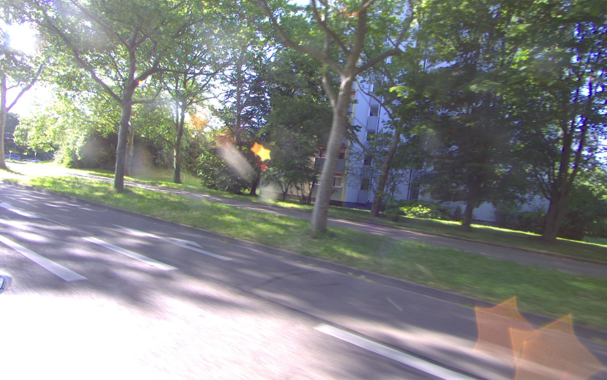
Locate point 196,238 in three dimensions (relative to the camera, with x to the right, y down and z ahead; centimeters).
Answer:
(-312, 110, 897)

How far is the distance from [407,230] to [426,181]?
2.48 m

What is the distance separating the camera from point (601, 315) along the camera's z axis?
5347 mm

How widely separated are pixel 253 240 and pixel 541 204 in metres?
28.8

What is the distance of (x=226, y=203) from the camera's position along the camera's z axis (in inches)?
703

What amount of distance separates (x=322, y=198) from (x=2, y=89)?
102ft

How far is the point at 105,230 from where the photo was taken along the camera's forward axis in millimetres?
8324

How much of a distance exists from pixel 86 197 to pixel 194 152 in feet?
127

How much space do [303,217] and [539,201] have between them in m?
23.9

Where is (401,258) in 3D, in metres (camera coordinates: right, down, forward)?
(2.51, 1.48, 8.05)

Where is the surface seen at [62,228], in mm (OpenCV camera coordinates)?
(-6014, 724, 7746)

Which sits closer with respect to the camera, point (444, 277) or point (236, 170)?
point (444, 277)

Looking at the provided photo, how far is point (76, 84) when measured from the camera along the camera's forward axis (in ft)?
86.9

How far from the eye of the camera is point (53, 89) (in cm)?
3080

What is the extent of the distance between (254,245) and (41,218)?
6.08 m

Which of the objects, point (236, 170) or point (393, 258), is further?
point (236, 170)

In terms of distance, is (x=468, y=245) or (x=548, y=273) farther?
(x=468, y=245)

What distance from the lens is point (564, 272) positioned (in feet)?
27.6

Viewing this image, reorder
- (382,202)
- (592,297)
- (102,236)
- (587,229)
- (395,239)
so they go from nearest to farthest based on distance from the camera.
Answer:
(592,297) < (102,236) < (395,239) < (382,202) < (587,229)

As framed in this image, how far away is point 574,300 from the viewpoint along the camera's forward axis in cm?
602

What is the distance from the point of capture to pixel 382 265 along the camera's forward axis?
7263 millimetres

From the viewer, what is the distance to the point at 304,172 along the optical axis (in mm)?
23571

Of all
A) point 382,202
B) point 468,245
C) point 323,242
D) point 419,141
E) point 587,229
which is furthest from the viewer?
point 587,229
